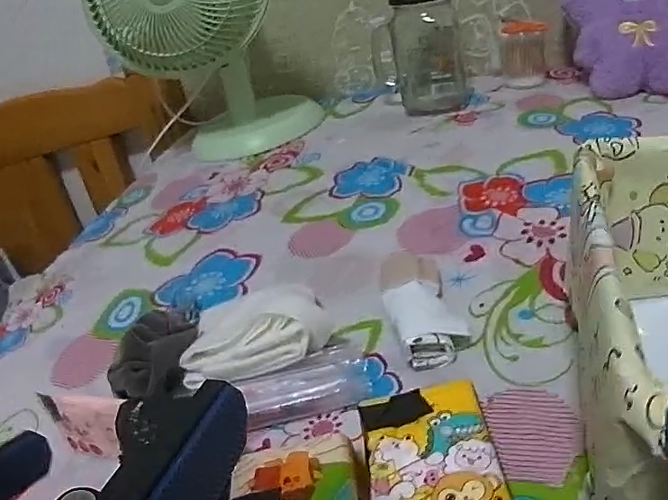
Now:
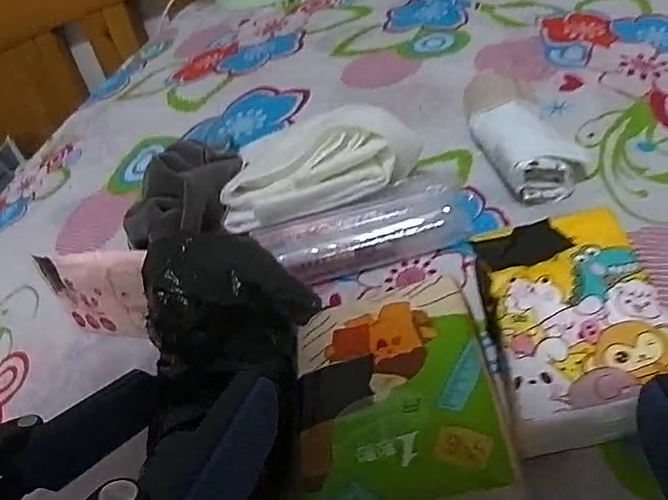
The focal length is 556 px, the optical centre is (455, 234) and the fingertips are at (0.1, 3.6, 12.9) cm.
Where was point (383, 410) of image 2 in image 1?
out of view
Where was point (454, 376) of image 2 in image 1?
out of view
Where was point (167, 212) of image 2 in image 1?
[138, 373]
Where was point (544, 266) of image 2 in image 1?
[408, 427]
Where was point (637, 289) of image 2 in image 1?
[474, 446]
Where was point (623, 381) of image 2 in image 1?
out of view
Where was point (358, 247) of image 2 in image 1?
[282, 405]
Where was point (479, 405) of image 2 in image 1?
out of view
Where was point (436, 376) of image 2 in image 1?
out of view
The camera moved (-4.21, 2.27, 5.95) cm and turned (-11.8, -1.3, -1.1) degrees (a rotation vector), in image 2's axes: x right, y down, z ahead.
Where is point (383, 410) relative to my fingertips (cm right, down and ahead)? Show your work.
Same point in image 1: out of view, so can't triangulate
Depth by eye ~ 13.6 cm
Right of the camera ~ -1.9 cm
Down from the camera ~ 4.5 cm
Offset = (right, down, depth) - fingertips = (-1.9, 4.5, 13.6) - (0.1, 3.6, 12.9) = (-2.0, 0.9, 0.7) cm
Between the fingers? maybe
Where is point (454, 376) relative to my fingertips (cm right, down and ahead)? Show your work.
Same point in image 1: out of view, so can't triangulate
Depth by eye ~ 13.8 cm
Right of the camera = (x - centre x) * depth / focal length = (454 - 455) * 13.8 / 556 = 0.0 cm
Down from the camera = (y - centre y) * depth / focal length = (376 - 234) * 13.8 / 556 = 3.5 cm
Offset = (right, down, depth) - fingertips = (0.0, 3.5, 13.8) - (0.1, 3.6, 12.9) = (-0.1, -0.1, 0.9) cm
Between the fingers? maybe
